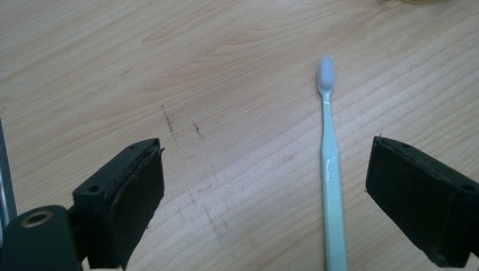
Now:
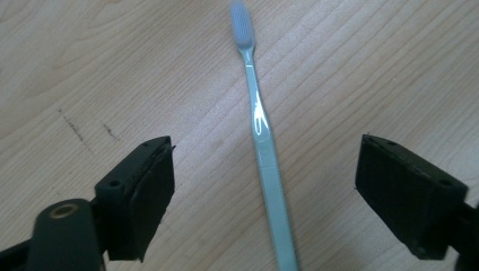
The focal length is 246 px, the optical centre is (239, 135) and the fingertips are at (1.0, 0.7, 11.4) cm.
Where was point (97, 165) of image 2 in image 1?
[177, 154]
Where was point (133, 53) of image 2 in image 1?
[235, 78]
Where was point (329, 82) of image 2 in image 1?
[389, 128]
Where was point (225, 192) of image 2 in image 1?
[287, 201]
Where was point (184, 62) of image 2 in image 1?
[274, 92]
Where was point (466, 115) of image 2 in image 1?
out of view
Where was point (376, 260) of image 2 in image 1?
out of view
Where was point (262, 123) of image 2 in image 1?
[332, 147]
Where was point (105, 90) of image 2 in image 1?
[204, 99]
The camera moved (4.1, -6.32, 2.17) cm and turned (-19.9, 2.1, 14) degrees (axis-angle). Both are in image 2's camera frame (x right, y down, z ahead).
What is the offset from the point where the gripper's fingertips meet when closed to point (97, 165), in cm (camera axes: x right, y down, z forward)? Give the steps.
Match in image 1: (177, 154)
Lens distortion: small
Without the rotation = (177, 154) rotated by (19.9, -2.1, -14) degrees = (162, 84)
Parallax in y = 84 − 165 = -81 px
Pixels from centre = 84 − 135 = -51 px
Depth = (focal length × move down − pixels from centre × move ahead) ÷ parallax = (246 × (-6.32) − (-51) × 2.17) ÷ (-81) = (-1554.72 − (-110.67)) ÷ (-81) = -1444.05 ÷ (-81) = 17.8 cm
Right of the camera = (x − centre x) × depth ÷ focal length = (97 − 239) × 17.8 ÷ 246 = -10.3 cm
Down from the camera = (y − centre y) × depth ÷ focal length = (165 − 135) × 17.8 ÷ 246 = 2.2 cm
Offset = (right, down, depth) − fingertips = (-10.3, 2.2, 17.8) − (1.0, 0.7, 11.4) = (-11.3, 1.5, 6.4) cm
Between the fingers? no
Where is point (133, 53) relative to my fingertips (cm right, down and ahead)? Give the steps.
Match in image 1: (235, 78)
Lens distortion: small
Without the rotation = (235, 78) rotated by (19.9, -2.1, -14) degrees = (197, -19)
Parallax in y = -19 − 53 = -72 px
Pixels from centre = -19 − 135 = -154 px
Depth = (focal length × move down − pixels from centre × move ahead) ÷ parallax = (246 × (-6.32) − (-154) × 2.17) ÷ (-72) = (-1554.72 − (-334.18)) ÷ (-72) = -1220.54 ÷ (-72) = 17.0 cm
Right of the camera = (x − centre x) × depth ÷ focal length = (133 − 239) × 17.0 ÷ 246 = -7.3 cm
Down from the camera = (y − centre y) × depth ÷ focal length = (53 − 135) × 17.0 ÷ 246 = -5.7 cm
Offset = (right, down, depth) − fingertips = (-7.3, -5.7, 17.0) − (1.0, 0.7, 11.4) = (-8.3, -6.4, 5.6) cm
Between the fingers? no
